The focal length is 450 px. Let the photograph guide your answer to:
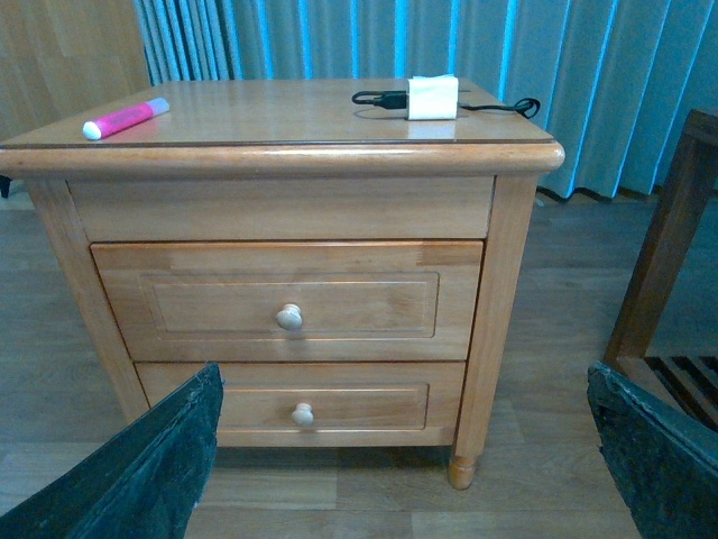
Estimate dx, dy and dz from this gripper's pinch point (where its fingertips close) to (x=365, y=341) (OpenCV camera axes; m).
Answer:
(-0.002, 0.048, 0.374)

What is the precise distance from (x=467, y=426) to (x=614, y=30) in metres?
1.515

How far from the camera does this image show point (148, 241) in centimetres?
42.0

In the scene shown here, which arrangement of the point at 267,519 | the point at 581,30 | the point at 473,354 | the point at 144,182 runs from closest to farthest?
the point at 144,182 → the point at 473,354 → the point at 267,519 → the point at 581,30

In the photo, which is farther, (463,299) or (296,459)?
(296,459)

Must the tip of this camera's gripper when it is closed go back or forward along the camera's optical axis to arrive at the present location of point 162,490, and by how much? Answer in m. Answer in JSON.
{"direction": "back", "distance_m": 0.026}

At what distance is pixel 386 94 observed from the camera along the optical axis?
0.436 m

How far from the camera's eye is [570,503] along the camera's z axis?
2.012 ft

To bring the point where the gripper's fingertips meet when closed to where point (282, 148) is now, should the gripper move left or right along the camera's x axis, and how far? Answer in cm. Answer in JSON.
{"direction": "left", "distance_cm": 7.1}

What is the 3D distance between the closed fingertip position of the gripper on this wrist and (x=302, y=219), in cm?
31.7

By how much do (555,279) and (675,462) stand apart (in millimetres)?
1162

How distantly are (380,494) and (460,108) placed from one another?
517 mm

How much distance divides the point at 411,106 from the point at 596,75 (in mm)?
1361

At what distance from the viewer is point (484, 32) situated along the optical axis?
1411 millimetres

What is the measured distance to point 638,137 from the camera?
1.633 metres

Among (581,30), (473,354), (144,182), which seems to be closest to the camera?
(144,182)

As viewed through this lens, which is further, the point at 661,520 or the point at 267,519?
the point at 267,519

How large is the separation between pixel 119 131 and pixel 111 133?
13 millimetres

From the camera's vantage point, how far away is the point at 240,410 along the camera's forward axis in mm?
536

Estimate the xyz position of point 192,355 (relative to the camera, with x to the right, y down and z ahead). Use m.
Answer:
(-0.184, 0.088, 0.488)

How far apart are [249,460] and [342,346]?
323 millimetres

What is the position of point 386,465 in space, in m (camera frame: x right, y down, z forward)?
(0.040, 0.285, 0.666)

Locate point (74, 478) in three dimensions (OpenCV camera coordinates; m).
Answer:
(-0.042, 0.030, 0.065)

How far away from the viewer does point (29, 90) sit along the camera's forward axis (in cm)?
134.2

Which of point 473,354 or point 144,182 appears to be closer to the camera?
point 144,182

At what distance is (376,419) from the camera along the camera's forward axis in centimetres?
54.3

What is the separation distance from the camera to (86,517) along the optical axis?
59mm
